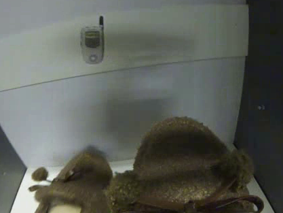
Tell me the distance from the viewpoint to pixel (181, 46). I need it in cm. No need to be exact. approximately 22 centimetres
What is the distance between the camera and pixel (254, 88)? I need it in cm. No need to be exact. approximately 23 centimetres
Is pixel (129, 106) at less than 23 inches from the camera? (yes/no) yes
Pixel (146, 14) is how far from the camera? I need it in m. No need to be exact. approximately 0.20 metres
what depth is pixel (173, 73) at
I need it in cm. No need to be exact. approximately 24 centimetres
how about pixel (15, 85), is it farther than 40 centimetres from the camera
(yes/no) no
